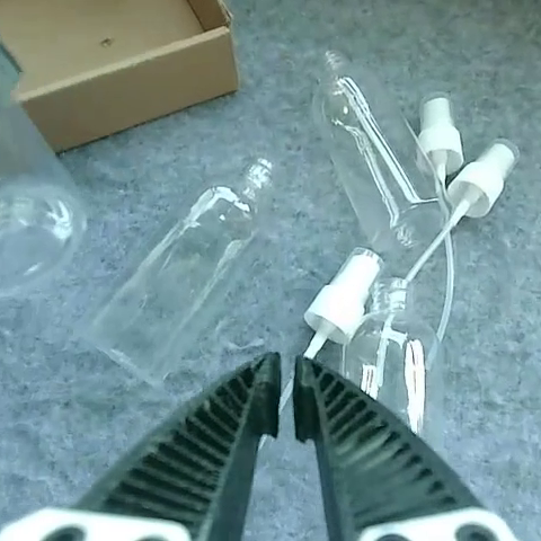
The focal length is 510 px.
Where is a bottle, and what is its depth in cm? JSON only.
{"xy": [156, 315], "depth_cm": 23.4}
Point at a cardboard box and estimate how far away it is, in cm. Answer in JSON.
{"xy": [88, 90], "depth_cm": 24.4}
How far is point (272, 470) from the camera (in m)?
0.206
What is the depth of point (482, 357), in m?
0.227
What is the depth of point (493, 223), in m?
0.256
